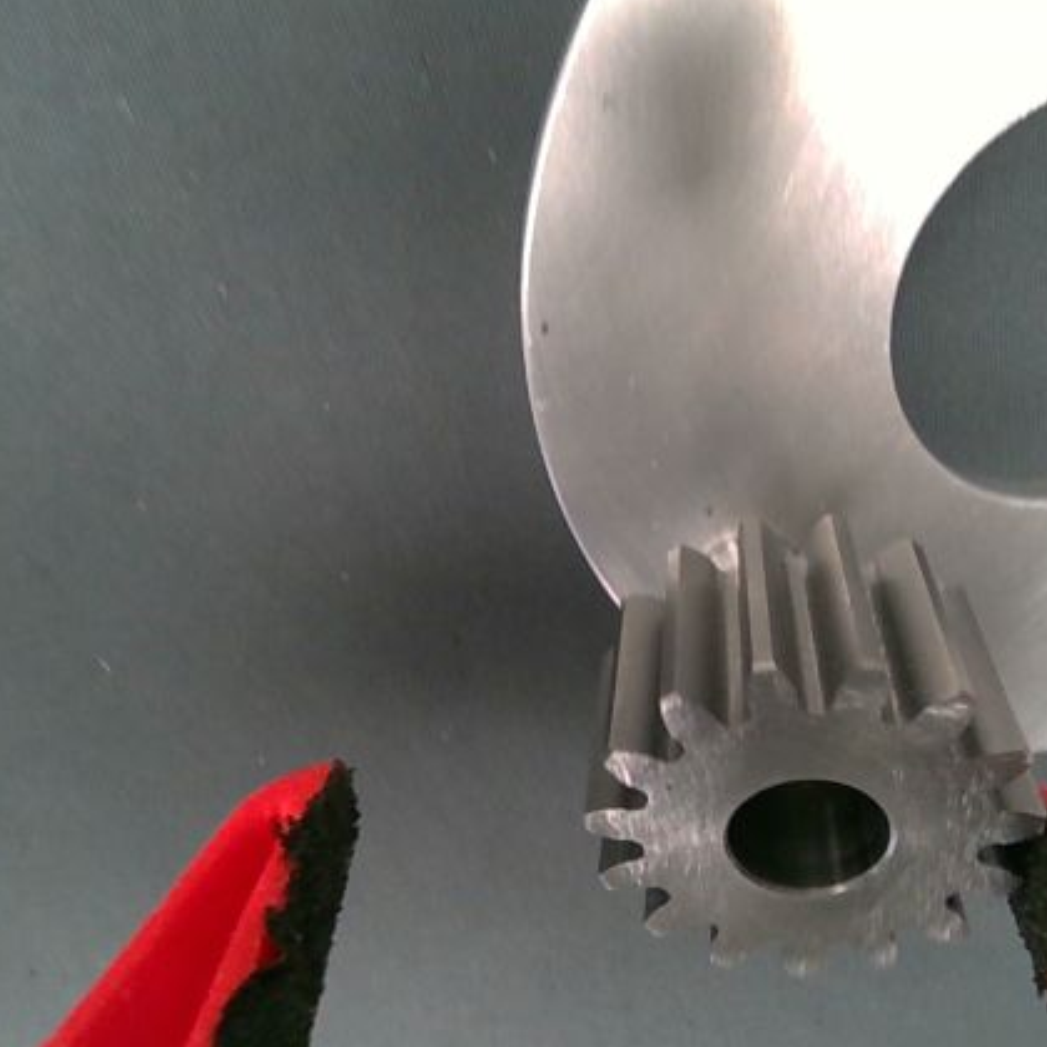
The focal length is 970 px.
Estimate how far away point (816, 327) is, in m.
0.112
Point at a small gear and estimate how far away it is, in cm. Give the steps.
Position in the image: (813, 771)
Endpoints: (586, 824), (996, 677)
Span in the image = √((996 - 586)² + (824 - 677)²) = 436 px
True span ≈ 3.9 cm
Depth = focal length × true span / span in the image = 970 × 3.9 / 436 = 8.7 cm
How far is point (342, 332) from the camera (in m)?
0.114
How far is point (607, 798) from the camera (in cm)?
8.7
